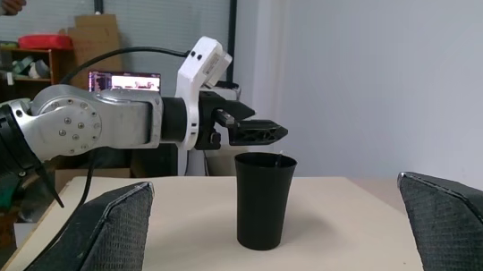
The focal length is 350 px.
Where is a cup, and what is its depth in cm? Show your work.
Location: (266, 212)
Edges: (237, 201), (286, 201)
Size in the image = 286 − 237 = 49 px
True size ≈ 6.2 cm
Distance = focal length × true size / size in the image = 350 × 6.2 / 49 = 44.3 cm
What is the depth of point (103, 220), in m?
0.070
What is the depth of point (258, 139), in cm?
40.0
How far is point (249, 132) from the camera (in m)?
0.389
